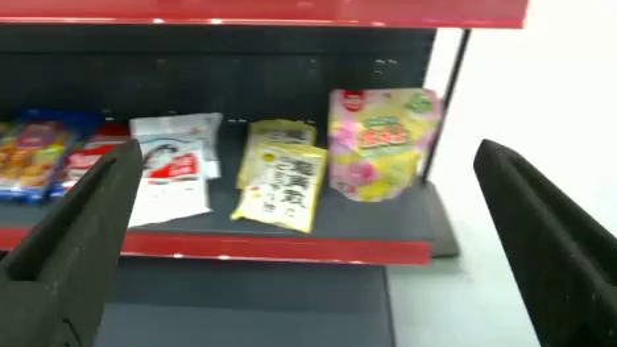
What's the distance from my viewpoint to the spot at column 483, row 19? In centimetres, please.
Approximately 43 centimetres.
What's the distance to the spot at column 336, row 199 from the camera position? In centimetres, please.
Approximately 77 centimetres.
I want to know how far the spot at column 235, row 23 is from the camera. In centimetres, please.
Approximately 42 centimetres.
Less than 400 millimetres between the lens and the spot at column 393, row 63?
No.
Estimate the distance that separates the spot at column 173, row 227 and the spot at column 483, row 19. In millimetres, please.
Approximately 529 millimetres.
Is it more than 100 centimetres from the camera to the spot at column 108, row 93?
No.
